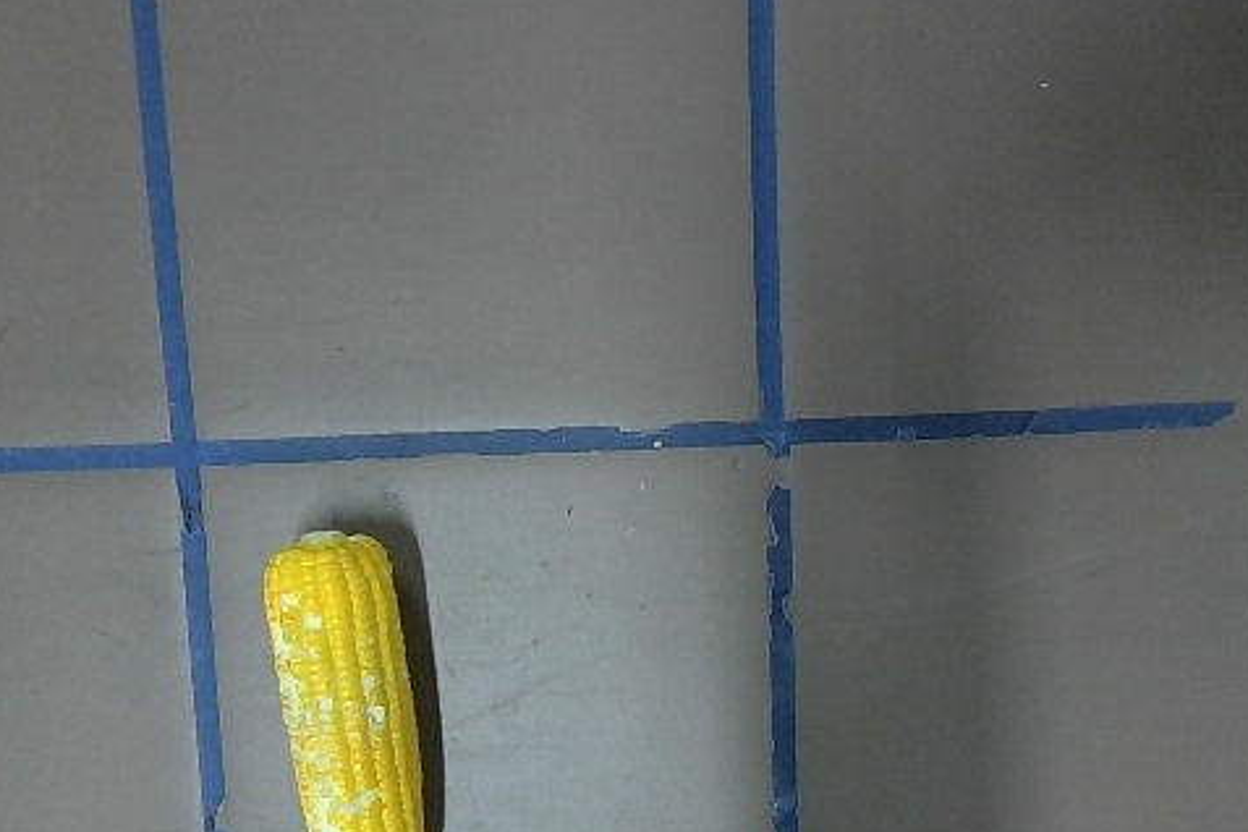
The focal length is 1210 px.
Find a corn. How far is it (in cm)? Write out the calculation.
Pixel: (333, 616)
Edge pixels: (293, 764), (417, 744)
Size in the image = √((417 − 293)² + (764 − 744)²) = 126 px
Physical size ≈ 4.7 cm
Depth = focal length × physical size ÷ size in the image = 1210 × 4.7 ÷ 126 = 45.1 cm
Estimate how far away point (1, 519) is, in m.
0.495
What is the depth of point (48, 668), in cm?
50.3
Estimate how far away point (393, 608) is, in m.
0.475
